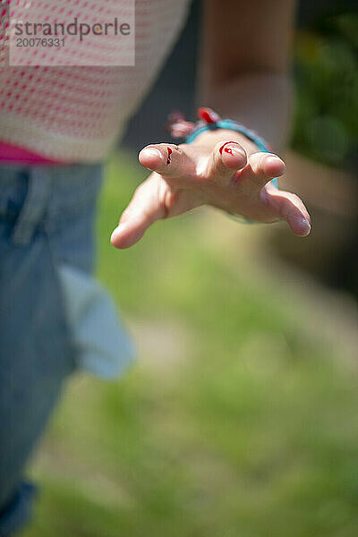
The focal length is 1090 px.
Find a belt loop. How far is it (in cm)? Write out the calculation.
Position in the image: (32, 205)
Endpoints: (21, 243), (45, 167)
Size in pixels = √((45 - 21)² + (243 - 167)²) = 80 px
Physical size ≈ 5.5 cm
Depth = focal length × physical size / size in pixels = 1090 × 5.5 / 80 = 74.9 cm
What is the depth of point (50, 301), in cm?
78.8
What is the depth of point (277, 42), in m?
0.889
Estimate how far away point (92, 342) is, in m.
0.838
